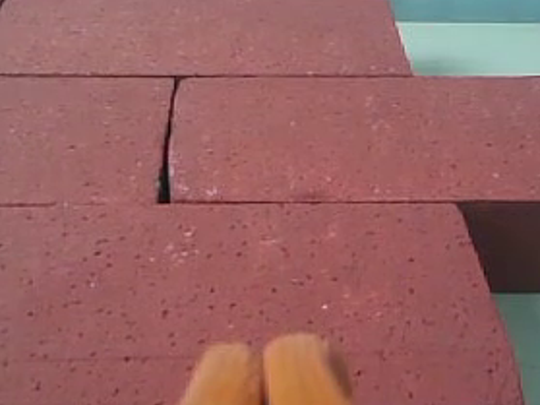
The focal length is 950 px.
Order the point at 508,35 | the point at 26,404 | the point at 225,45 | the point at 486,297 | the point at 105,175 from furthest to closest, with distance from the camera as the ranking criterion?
the point at 508,35, the point at 225,45, the point at 105,175, the point at 486,297, the point at 26,404

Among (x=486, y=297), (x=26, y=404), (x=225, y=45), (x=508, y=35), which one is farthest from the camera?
(x=508, y=35)

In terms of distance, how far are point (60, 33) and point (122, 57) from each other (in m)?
0.047

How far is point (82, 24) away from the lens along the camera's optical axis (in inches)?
21.62

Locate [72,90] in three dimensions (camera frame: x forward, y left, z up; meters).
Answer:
(0.482, 0.100, 0.057)

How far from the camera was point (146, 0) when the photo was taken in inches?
22.73

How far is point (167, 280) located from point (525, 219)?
15.8cm

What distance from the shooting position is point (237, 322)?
33.8cm

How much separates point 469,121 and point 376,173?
0.228 ft

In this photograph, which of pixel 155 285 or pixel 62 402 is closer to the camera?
pixel 62 402

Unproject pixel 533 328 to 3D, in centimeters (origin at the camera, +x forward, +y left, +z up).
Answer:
(41.5, -11.3, -5.4)

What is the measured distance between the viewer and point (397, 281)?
1.178 feet

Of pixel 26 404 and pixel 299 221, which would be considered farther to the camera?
pixel 299 221

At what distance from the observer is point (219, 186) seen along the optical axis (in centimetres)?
41.0

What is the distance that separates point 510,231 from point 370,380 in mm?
127

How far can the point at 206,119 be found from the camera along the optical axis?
0.459 meters

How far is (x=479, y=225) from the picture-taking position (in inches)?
16.15

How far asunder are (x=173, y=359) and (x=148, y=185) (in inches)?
4.29

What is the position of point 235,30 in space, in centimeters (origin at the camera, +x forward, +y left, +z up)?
(54.4, 2.0, 9.9)

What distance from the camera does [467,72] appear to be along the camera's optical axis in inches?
24.42

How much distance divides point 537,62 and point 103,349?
1.345 feet

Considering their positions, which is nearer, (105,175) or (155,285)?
(155,285)

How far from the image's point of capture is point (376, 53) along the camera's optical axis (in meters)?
0.523
